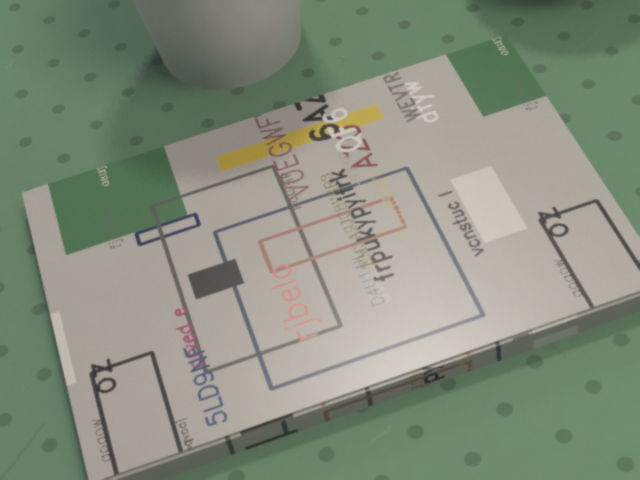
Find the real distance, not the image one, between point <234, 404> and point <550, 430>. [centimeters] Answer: 9.5
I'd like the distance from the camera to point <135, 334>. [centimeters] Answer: 42.1
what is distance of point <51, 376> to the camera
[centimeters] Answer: 42.6
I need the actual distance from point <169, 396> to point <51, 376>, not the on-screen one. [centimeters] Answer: 4.7
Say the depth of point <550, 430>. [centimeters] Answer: 38.9
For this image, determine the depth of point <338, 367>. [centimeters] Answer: 40.2
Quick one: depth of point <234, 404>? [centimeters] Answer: 39.8
